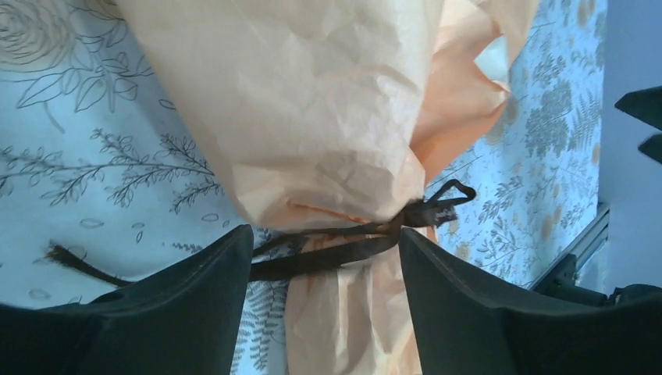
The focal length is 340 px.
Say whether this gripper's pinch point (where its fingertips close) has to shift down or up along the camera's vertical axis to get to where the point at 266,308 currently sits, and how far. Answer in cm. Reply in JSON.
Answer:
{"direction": "down", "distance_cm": 5.2}

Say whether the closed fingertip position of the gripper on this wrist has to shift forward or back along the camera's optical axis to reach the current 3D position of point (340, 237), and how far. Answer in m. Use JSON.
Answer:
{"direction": "forward", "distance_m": 0.027}

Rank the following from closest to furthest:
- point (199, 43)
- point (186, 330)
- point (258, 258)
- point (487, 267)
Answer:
point (186, 330) < point (199, 43) < point (258, 258) < point (487, 267)

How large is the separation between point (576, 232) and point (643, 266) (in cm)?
24.4

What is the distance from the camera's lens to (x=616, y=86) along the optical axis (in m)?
0.595

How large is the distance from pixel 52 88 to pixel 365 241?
0.491 feet

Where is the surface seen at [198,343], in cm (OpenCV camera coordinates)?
(-3.5, 4.0, 8.7)

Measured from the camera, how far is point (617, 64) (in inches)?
23.09

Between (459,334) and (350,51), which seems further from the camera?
(350,51)

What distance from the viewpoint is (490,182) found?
1.175 ft

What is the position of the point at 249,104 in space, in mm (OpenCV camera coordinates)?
(-30, -31, 119)

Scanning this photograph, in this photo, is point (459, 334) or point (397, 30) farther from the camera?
point (397, 30)

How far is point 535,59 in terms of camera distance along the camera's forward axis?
39.7 cm

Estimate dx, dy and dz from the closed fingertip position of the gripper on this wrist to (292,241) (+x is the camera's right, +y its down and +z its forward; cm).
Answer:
(-2.2, 1.1, 5.1)

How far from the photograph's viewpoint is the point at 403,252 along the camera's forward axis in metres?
0.143

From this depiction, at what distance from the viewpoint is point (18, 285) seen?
0.132 metres

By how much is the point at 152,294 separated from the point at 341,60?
0.094 metres

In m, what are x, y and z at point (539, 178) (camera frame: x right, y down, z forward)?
(0.271, -0.017, 0.438)

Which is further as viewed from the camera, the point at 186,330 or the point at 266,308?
the point at 266,308

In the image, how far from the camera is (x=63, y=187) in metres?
0.137

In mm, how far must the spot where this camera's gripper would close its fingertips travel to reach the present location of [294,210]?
19

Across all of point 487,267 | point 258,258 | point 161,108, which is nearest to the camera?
point 161,108

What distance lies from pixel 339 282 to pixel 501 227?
0.288 m

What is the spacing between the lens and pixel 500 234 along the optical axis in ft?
1.263

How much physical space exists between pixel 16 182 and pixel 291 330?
0.471 ft

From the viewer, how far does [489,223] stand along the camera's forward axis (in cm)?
36.6
